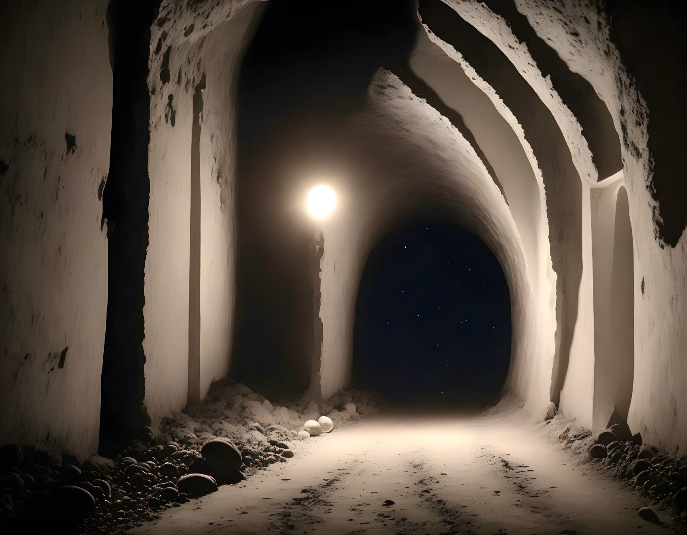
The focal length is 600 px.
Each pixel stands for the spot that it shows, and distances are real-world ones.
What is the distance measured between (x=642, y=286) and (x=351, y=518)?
2.69 meters

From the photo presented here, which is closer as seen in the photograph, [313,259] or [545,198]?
[545,198]

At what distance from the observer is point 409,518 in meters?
3.09

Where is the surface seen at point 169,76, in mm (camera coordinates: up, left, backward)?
(1554, 1419, -4922)

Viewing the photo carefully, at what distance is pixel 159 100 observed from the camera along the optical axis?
4742 mm

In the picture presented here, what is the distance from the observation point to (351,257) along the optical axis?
9031 mm

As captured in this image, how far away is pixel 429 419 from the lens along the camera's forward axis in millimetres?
8156

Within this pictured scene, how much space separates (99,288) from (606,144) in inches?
159

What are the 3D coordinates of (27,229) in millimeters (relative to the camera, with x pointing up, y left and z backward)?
(200, 1668, -3188)

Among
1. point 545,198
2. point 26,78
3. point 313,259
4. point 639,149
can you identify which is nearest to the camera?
point 26,78

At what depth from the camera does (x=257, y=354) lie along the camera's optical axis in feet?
23.5

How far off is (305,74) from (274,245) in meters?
2.03

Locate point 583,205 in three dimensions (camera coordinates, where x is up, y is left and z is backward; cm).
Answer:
(56, -217, -543)

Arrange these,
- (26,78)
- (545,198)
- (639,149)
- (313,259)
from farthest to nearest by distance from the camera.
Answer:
(313,259)
(545,198)
(639,149)
(26,78)

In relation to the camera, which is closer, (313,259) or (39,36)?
(39,36)

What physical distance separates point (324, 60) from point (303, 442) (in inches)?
163

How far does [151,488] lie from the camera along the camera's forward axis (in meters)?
3.58

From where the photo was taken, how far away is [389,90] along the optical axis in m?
6.83

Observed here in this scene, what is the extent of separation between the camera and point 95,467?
3.63 metres

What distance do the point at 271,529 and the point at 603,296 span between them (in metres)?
3.53

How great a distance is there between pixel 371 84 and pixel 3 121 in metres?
4.54

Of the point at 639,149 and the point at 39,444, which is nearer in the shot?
the point at 39,444

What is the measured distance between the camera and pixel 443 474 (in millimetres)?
4211
